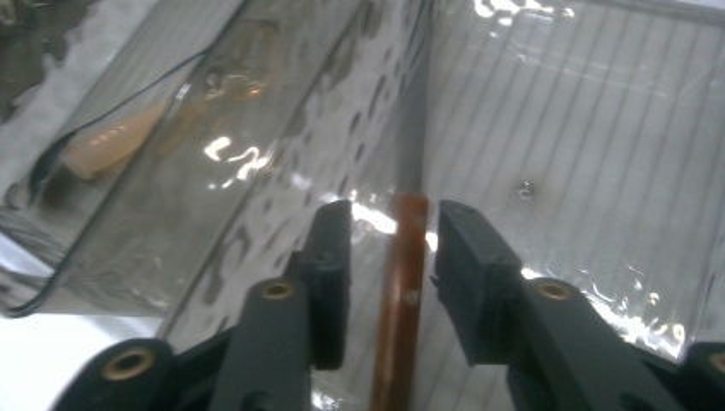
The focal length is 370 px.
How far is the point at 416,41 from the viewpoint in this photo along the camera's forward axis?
0.595 feet

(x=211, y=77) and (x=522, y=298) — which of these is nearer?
(x=522, y=298)

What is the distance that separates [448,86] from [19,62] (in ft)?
0.76

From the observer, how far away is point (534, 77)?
186 millimetres

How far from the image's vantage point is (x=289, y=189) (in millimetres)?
129

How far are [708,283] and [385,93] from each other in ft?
0.50

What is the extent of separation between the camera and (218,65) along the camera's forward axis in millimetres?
133

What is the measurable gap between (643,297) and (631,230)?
2.8 centimetres

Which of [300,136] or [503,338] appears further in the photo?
[300,136]

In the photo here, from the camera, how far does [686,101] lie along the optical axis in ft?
0.56

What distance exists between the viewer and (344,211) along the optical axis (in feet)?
0.33

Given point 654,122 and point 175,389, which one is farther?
point 654,122

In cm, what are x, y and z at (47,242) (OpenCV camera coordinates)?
(-17.7, 2.0, 20.7)

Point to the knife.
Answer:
[402,291]

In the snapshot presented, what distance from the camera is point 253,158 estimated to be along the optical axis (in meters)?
0.17

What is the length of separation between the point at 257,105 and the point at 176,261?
0.243 feet

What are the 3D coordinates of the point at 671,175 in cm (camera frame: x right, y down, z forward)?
(13.5, -1.3, 16.1)

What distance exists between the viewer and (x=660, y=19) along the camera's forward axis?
0.609 feet
